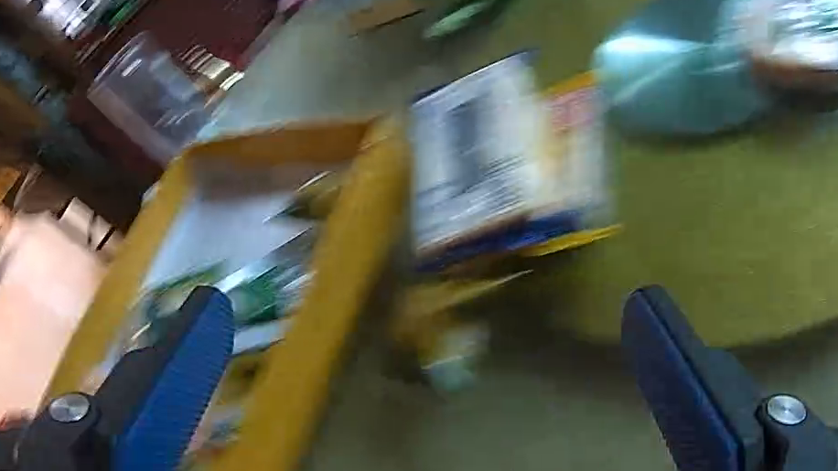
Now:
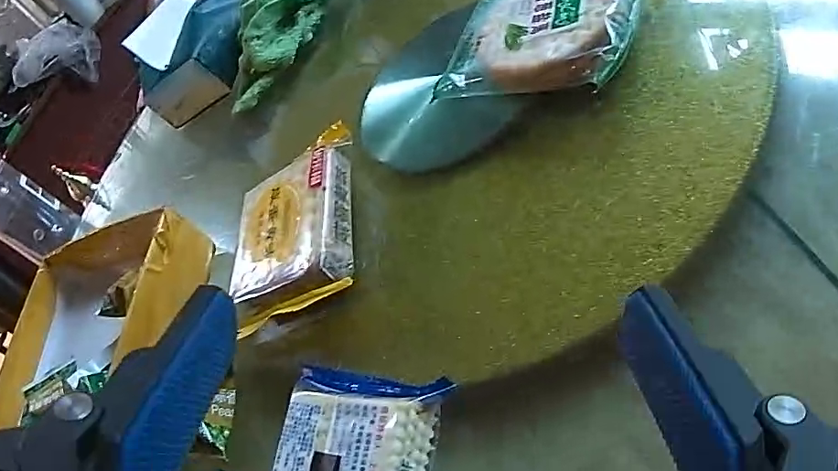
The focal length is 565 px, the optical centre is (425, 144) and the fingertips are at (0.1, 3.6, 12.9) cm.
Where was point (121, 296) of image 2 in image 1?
[311, 198]
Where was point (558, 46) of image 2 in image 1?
[819, 52]
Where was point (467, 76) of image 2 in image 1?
[720, 57]
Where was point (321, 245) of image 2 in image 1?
[581, 190]
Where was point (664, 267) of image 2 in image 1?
out of view
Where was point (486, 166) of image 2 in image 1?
[724, 148]
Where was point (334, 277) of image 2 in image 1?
[600, 223]
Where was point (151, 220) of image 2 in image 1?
[357, 127]
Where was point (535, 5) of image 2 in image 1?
[796, 7]
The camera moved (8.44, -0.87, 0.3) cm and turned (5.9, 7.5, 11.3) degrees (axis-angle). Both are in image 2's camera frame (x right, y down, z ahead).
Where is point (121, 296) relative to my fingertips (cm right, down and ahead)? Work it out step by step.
Match in image 1: (311, 198)
Lens distortion: too large to triangulate
Depth by eye: about 28.9 cm
Right of the camera: about -17.9 cm
Down from the camera: about 9.0 cm
From the fingertips = (right, down, depth) - fingertips = (-17.9, 9.0, 28.9) - (0.1, 3.6, 12.9) = (-18.0, 5.4, 16.0) cm
Between the fingers? no
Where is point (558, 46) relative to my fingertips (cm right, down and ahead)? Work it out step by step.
Match in image 1: (819, 52)
Lens distortion: too large to triangulate
Depth by eye: about 23.2 cm
Right of the camera: about 5.6 cm
Down from the camera: about -4.2 cm
From the fingertips = (right, down, depth) - fingertips = (5.6, -4.2, 23.2) - (0.1, 3.6, 12.9) = (5.5, -7.8, 10.3) cm
Between the fingers? no
